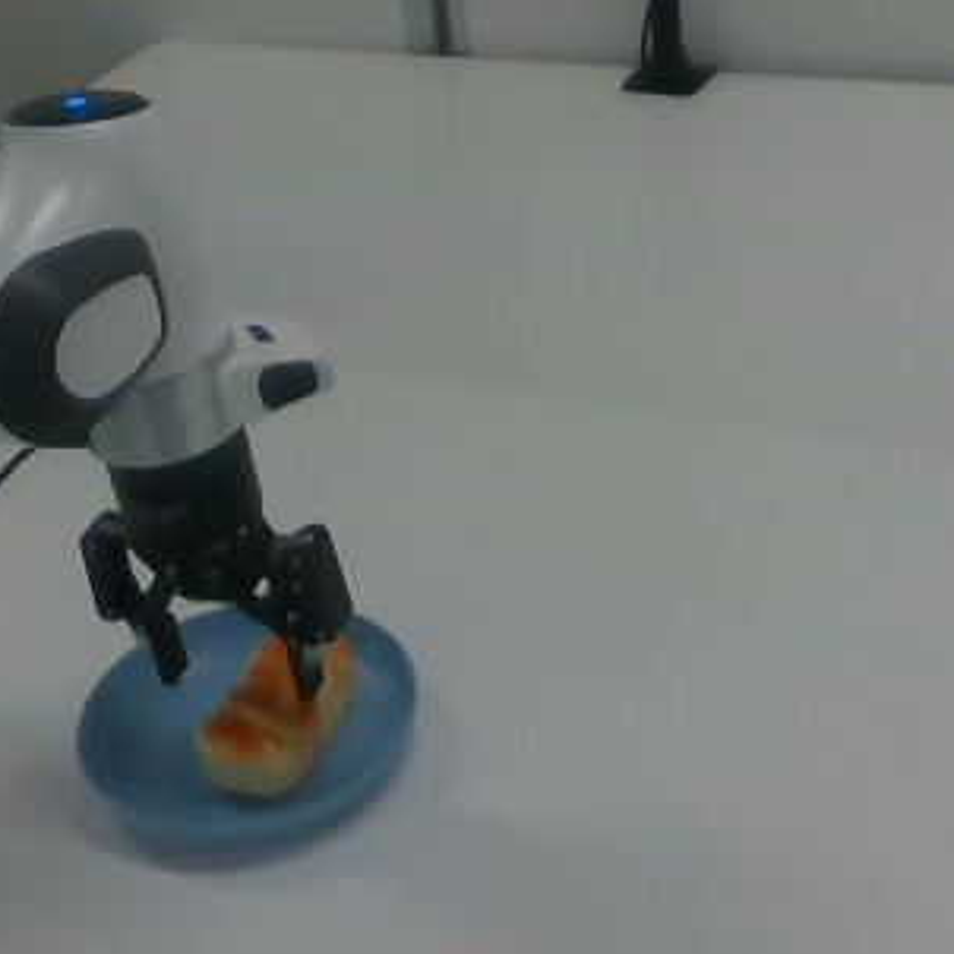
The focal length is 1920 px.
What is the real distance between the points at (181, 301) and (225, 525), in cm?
12.7
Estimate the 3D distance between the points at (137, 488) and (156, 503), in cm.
1.3
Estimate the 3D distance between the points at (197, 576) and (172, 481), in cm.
8.1
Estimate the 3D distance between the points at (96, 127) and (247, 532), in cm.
23.5
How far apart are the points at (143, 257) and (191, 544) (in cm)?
17.0
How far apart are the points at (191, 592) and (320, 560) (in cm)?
8.1
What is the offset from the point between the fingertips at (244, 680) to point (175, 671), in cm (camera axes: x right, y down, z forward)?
-4.1, -0.4, 1.4
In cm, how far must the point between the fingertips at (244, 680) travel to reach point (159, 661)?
4.9
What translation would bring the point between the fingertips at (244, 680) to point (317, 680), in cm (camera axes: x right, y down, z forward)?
4.2, -0.4, -3.3
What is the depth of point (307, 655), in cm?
103.5
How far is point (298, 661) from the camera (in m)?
1.035
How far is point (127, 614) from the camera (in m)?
1.072
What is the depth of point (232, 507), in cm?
98.5
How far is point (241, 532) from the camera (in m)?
0.998
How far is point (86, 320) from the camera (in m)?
0.846
